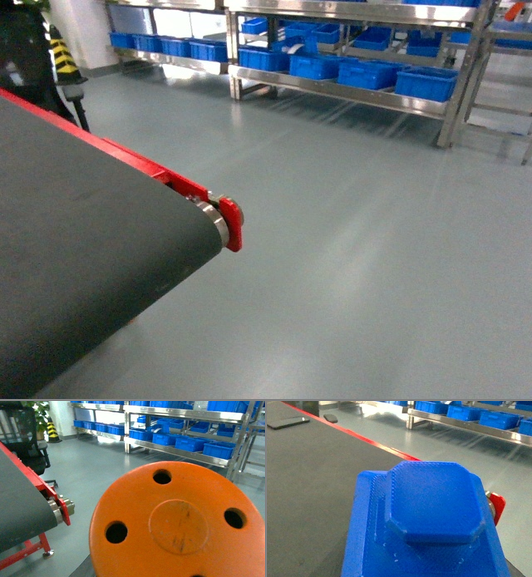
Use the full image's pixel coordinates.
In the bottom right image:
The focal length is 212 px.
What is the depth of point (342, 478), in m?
0.549
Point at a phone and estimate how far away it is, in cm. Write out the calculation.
Position in the image: (288, 423)
Edges: (268, 427), (309, 418)
Apparent span = √((309 - 268)² + (427 - 418)²) = 42 px
Real span ≈ 17.5 cm
Depth = focal length · real span / apparent span = 212 · 17.5 / 42 = 88.3 cm
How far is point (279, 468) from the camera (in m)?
0.580
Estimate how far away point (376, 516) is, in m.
0.067
